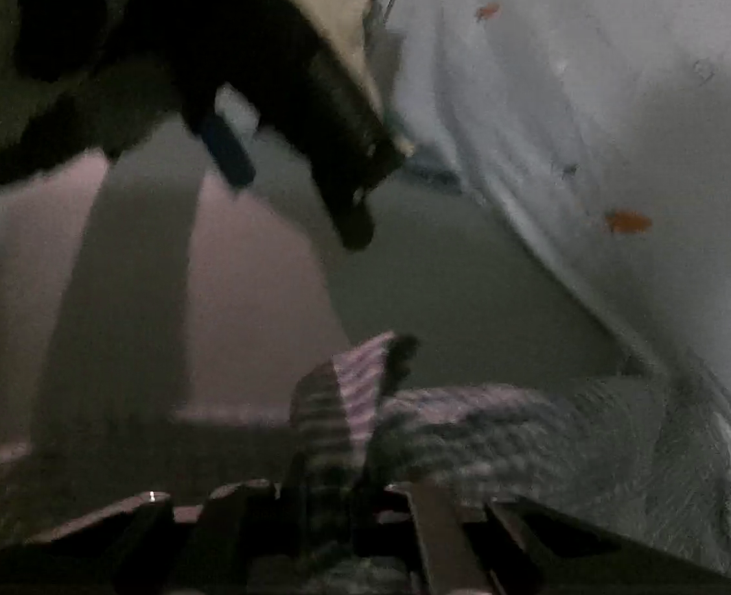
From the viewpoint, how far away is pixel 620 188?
0.57 metres

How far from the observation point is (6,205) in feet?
1.03

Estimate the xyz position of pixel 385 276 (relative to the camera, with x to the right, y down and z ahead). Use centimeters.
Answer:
(2.0, -2.0, 47.2)

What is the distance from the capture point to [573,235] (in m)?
0.63

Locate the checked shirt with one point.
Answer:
(516,433)

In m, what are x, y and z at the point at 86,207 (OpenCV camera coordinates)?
(-0.234, -0.082, 0.356)

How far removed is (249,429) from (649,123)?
0.59 m

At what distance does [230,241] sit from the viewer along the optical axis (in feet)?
1.33

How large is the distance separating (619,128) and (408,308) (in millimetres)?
403

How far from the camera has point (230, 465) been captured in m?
0.24

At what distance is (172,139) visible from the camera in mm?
530

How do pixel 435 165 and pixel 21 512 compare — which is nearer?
pixel 21 512

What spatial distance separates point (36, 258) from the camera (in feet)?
0.94

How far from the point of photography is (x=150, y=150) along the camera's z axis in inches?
19.14

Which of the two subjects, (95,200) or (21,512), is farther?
(95,200)

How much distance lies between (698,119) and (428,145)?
0.46 m

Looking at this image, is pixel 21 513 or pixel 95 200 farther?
pixel 95 200

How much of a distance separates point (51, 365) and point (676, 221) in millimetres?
647
